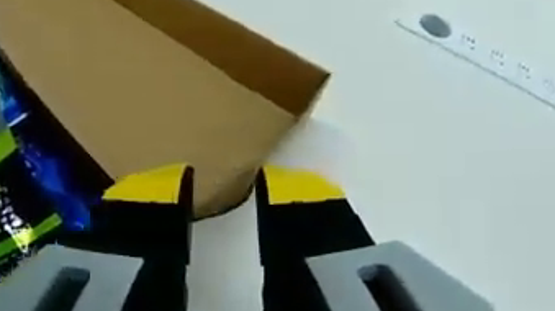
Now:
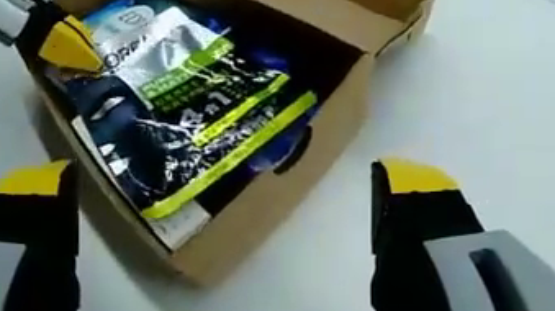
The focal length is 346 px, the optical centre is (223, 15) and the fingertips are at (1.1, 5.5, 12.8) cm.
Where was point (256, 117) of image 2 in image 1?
[6, 268]
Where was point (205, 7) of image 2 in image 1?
[16, 73]
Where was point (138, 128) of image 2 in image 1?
out of view
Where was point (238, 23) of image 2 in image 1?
[38, 108]
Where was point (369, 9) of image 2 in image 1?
[245, 84]
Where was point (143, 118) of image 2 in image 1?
out of view
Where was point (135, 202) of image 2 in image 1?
out of view
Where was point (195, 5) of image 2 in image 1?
[6, 68]
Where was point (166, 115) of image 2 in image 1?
out of view
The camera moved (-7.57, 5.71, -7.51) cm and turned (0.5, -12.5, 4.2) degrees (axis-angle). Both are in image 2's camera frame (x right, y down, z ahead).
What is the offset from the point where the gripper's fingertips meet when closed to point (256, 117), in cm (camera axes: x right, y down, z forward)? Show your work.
Same point in image 1: (6, 268)
Lens distortion: too large to triangulate
Depth: about 19.1 cm
Right of the camera: about 1.9 cm
Down from the camera: about 5.8 cm
Offset = (right, down, depth) - fingertips = (1.9, 5.8, 19.1) - (1.1, 5.5, 12.8) = (0.8, 0.3, 6.3) cm
Between the fingers? no
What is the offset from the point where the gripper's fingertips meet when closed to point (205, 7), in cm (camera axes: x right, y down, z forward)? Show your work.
Same point in image 1: (16, 73)
Lens distortion: too large to triangulate
Depth: about 29.4 cm
Right of the camera = (x - centre x) * depth / focal length = (205 - 223) * 29.4 / 346 = -1.5 cm
Down from the camera = (y - centre y) * depth / focal length = (7 - 15) * 29.4 / 346 = -0.7 cm
Offset = (right, down, depth) - fingertips = (-1.5, -0.7, 29.4) - (1.1, 5.5, 12.8) = (-2.6, -6.2, 16.6) cm
Between the fingers? no
